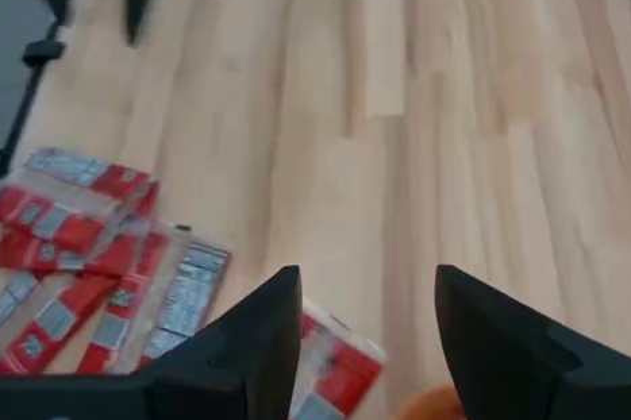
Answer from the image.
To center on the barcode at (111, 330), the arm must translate left.
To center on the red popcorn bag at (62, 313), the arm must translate left.
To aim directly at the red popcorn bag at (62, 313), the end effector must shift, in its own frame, down.
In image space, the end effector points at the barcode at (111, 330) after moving down.
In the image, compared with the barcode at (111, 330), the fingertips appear higher.
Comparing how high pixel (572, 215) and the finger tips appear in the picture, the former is higher.
